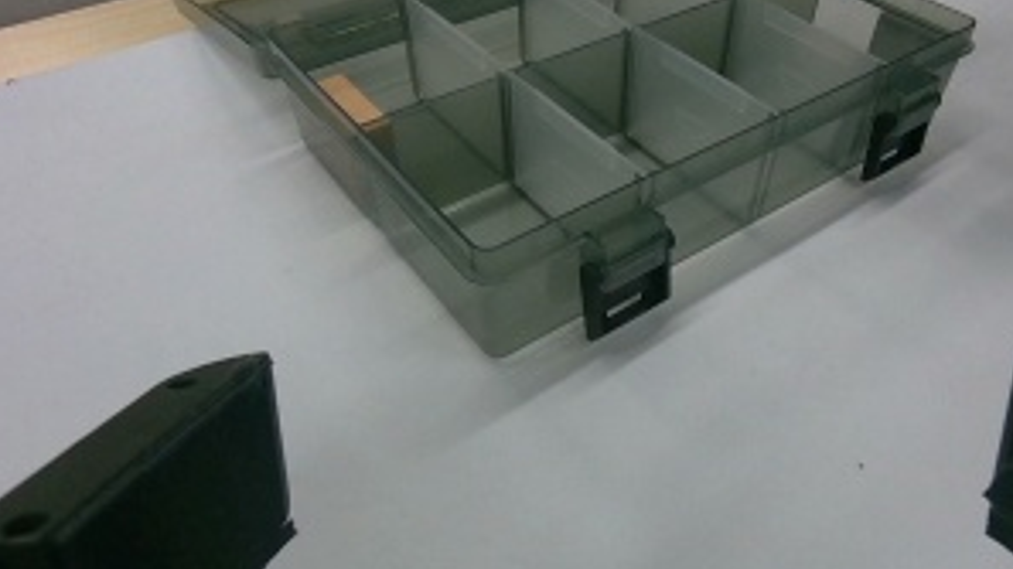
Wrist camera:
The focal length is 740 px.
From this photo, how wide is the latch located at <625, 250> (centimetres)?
2.5 centimetres
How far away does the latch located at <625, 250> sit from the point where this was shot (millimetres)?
185 millimetres
